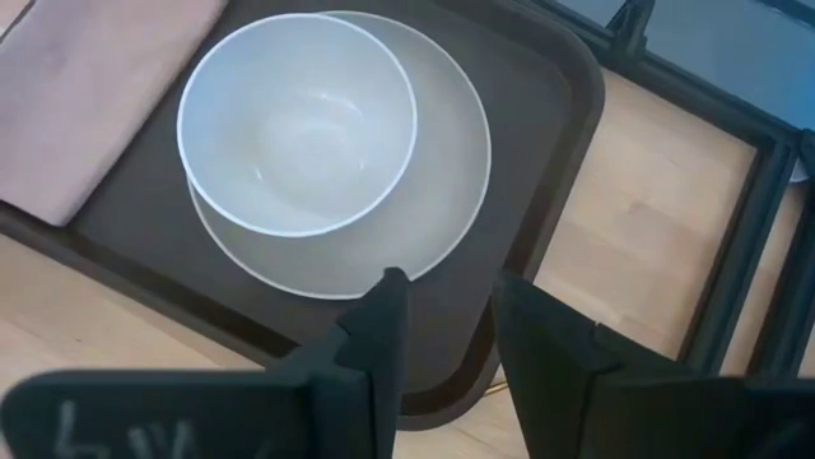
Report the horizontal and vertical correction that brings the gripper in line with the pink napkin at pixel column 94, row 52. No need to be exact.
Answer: 274 mm left, 74 mm up
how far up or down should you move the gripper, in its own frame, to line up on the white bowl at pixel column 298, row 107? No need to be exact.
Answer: 32 mm up
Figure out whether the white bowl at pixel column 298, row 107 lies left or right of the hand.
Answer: Left
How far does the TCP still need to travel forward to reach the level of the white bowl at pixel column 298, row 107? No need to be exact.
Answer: 227 mm
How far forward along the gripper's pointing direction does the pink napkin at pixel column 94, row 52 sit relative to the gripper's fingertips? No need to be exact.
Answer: 276 mm
